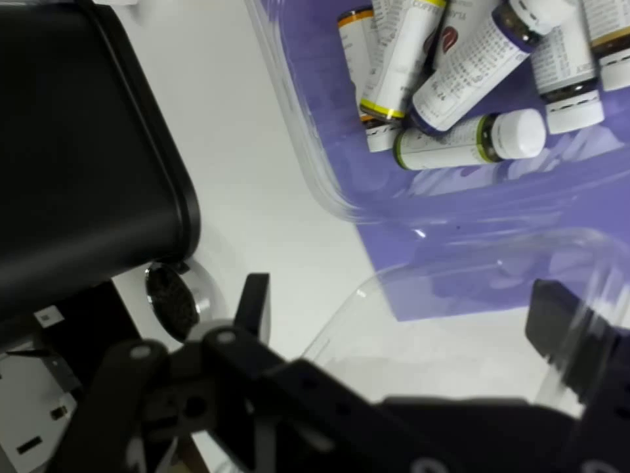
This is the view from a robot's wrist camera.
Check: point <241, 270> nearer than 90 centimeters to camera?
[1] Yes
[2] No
1

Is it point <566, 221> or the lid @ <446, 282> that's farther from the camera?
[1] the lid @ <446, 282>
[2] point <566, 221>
1

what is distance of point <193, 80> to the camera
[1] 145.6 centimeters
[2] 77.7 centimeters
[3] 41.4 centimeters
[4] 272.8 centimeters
3

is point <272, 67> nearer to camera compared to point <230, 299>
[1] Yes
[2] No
1

